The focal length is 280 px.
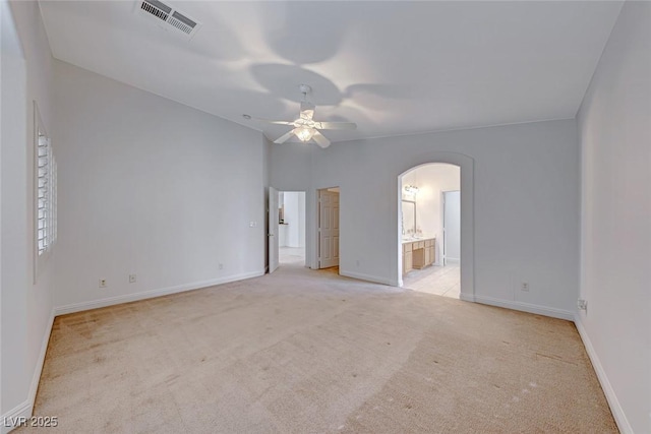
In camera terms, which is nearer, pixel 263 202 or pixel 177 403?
pixel 177 403

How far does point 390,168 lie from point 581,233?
285 centimetres

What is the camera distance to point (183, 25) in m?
2.40

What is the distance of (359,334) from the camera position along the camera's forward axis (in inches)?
119

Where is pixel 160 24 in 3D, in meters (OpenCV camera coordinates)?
(-1.42, -1.65, 2.43)

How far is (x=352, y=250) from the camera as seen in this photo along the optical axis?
582 cm

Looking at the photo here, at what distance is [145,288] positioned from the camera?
13.6 feet

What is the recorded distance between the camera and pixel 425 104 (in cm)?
367

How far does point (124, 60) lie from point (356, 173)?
393 centimetres

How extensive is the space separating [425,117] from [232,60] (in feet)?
8.93

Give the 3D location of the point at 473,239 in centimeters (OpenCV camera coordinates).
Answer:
(226, 34, 433)

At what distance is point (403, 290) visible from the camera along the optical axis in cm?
489

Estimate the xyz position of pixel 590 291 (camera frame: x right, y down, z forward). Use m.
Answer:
(2.59, 0.73, 2.78)

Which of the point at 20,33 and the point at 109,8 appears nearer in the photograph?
the point at 20,33

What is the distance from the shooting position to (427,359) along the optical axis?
254 cm

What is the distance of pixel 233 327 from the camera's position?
125 inches

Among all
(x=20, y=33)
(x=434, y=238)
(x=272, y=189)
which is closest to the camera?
(x=20, y=33)

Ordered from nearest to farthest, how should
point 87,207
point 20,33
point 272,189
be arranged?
point 20,33 → point 87,207 → point 272,189

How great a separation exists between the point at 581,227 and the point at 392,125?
9.27 ft

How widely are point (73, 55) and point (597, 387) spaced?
5.87 meters

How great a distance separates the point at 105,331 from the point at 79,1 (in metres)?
3.06

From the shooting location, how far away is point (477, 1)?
6.34 feet

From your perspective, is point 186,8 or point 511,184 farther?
point 511,184
